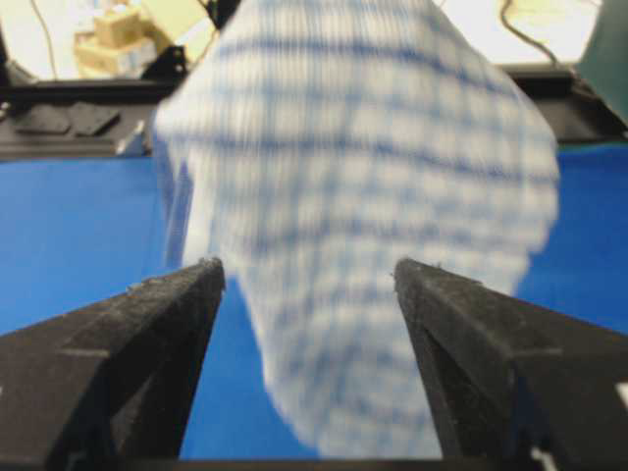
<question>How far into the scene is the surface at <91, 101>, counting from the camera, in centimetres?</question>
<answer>78</answer>
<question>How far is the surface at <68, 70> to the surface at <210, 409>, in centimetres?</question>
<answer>253</answer>
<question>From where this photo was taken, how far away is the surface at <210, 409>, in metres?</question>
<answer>0.42</answer>
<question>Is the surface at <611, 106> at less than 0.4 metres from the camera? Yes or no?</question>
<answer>no</answer>
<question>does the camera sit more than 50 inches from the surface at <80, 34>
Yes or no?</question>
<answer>yes</answer>
